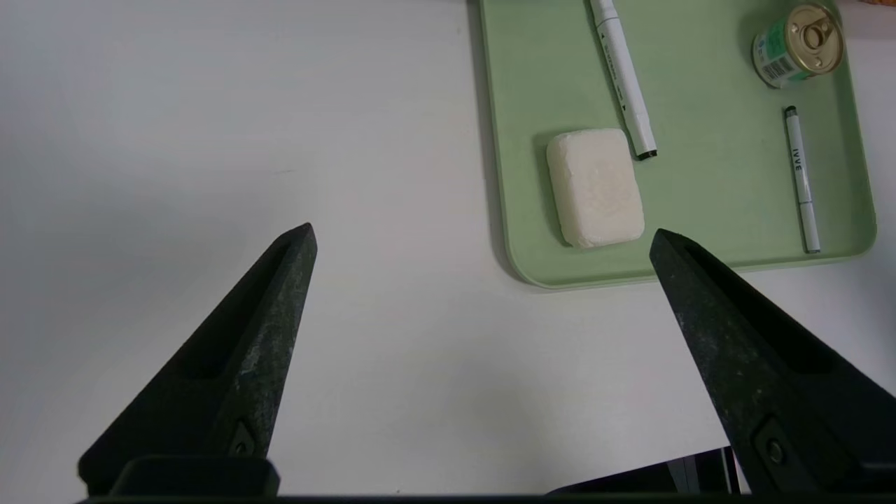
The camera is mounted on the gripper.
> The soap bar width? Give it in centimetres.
Approx. 6.2cm
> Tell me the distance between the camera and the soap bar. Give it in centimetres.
Approx. 32.6cm
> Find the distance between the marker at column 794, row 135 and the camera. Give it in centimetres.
Approx. 41.7cm
